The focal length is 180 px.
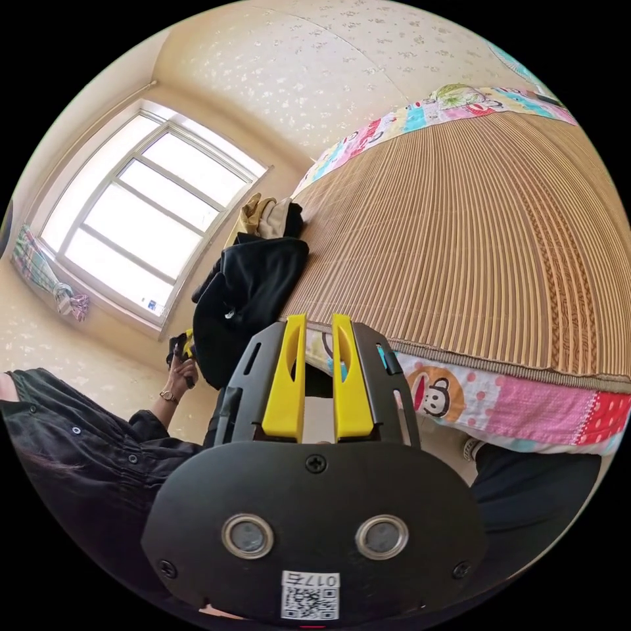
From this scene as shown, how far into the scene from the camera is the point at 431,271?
234mm

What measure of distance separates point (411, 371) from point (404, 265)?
0.562 feet

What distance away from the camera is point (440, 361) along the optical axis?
18.4cm

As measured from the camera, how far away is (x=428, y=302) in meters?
0.22

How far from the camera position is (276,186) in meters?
1.60

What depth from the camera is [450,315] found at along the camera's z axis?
19.1 centimetres

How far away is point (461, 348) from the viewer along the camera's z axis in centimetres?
16.7

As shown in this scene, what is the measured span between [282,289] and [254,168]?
1.92 metres

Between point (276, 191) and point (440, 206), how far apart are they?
1.88m

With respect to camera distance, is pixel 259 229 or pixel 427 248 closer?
pixel 427 248

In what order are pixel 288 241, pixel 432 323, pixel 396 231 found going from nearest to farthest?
pixel 432 323
pixel 396 231
pixel 288 241

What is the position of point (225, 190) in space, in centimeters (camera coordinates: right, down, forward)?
(-96.1, -140.8, 154.3)

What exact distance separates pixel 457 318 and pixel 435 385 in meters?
0.09

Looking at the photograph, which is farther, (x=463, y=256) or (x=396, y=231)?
(x=396, y=231)

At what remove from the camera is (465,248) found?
0.665ft

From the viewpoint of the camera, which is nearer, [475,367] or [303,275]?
[475,367]

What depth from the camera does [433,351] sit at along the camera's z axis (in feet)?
0.63

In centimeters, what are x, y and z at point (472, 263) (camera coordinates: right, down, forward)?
(21.4, -7.9, 18.9)

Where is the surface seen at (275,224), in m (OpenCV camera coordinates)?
(-0.149, -0.360, 0.618)

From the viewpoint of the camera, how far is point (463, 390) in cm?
15.7

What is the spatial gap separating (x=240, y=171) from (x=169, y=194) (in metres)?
0.80

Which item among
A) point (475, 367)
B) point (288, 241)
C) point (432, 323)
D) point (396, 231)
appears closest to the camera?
point (475, 367)
